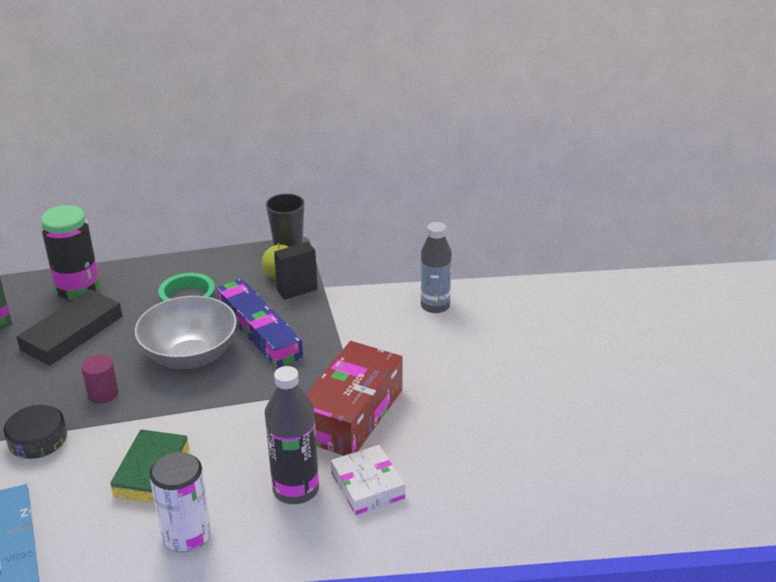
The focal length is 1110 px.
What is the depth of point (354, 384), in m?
1.61
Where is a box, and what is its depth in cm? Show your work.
Position in the image: (367, 480)
Edge pixels: (340, 488), (395, 470)
Apparent size = √((395 − 340)² + (488 − 470)²) = 58 px
Actual size ≈ 7.9 cm
Depth = focal length × actual size ÷ apparent size = 1110 × 7.9 ÷ 58 = 151.2 cm
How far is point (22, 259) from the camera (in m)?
2.26
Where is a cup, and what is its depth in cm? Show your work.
Position in the image: (286, 218)
Edge pixels: (269, 220), (303, 220)
Apparent size = 303 − 269 = 34 px
Actual size ≈ 6.0 cm
Depth = focal length × actual size ÷ apparent size = 1110 × 6.0 ÷ 34 = 195.9 cm
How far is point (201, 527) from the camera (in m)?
1.43
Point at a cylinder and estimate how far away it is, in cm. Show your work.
Position in the image: (99, 379)
Edge pixels: (95, 356), (104, 402)
Apparent size = √((104 − 95)² + (402 − 356)²) = 47 px
Actual size ≈ 7.3 cm
Depth = focal length × actual size ÷ apparent size = 1110 × 7.3 ÷ 47 = 172.4 cm
